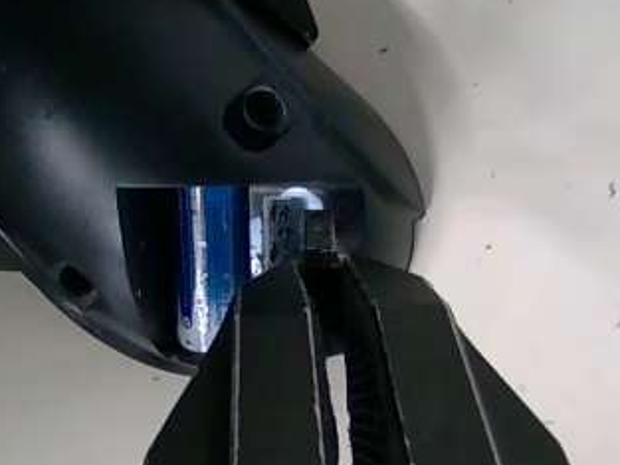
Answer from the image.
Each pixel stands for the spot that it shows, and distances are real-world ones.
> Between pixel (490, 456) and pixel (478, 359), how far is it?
11 mm
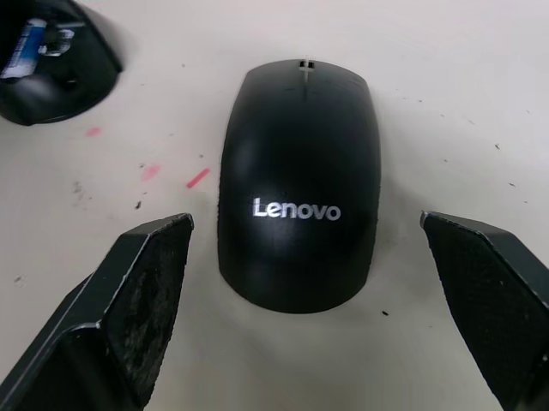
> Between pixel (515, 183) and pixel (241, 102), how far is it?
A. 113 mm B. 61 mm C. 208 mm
A
